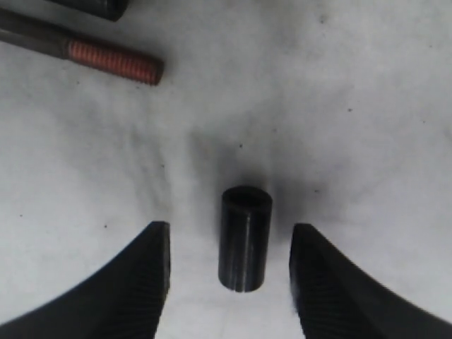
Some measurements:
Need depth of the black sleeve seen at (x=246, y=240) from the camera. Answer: about 115 mm
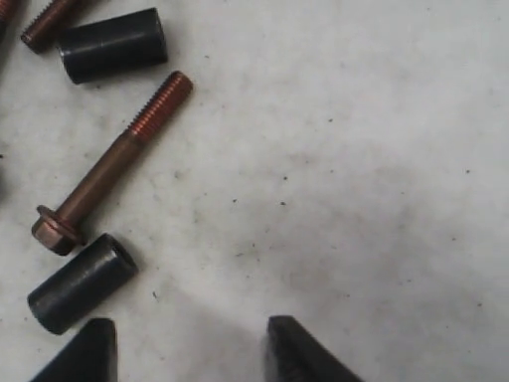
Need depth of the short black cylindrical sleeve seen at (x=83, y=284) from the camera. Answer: about 160 mm
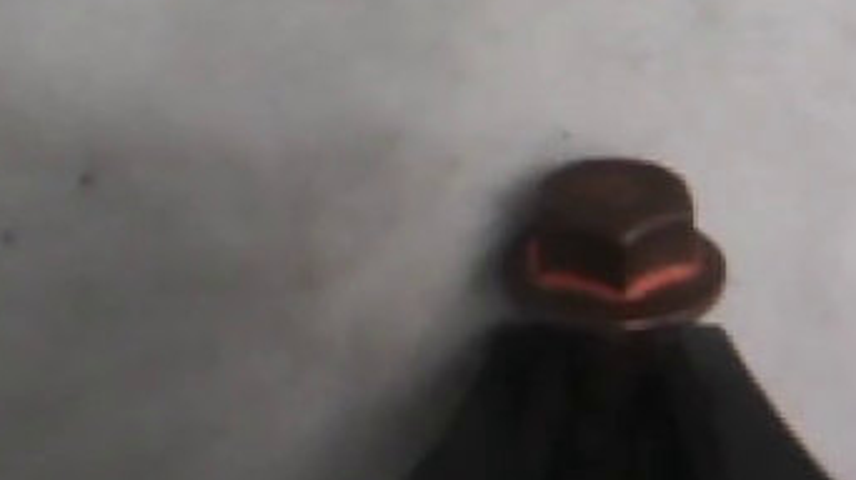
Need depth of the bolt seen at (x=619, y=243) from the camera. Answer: about 108 mm
